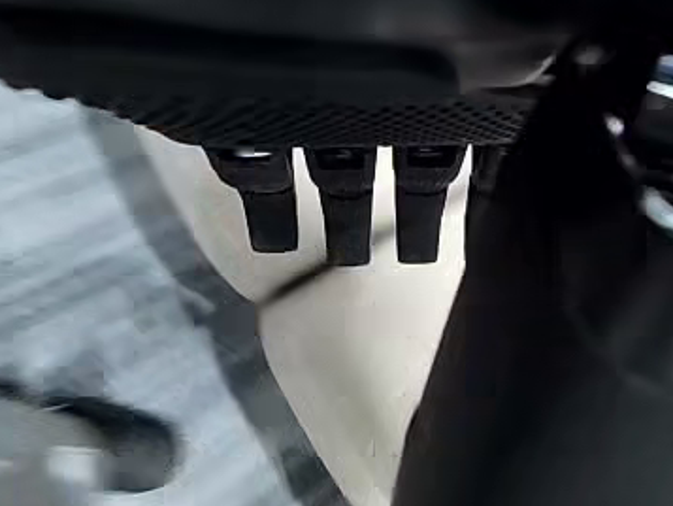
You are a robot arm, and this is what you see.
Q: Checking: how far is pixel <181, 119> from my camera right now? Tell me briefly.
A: Maybe 8.1 centimetres.
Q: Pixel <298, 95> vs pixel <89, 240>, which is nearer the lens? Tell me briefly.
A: Pixel <298, 95> is closer.
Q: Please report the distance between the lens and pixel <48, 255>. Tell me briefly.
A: Estimated at 64.9 centimetres.
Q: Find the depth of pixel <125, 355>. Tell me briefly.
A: About 64.3 centimetres from the camera.
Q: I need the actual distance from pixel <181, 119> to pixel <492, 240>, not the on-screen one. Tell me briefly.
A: That's roughly 4.7 centimetres.
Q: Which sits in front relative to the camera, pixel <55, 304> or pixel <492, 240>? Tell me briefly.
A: Closer: pixel <492, 240>
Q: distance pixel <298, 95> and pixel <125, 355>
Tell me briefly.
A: 62.6 centimetres
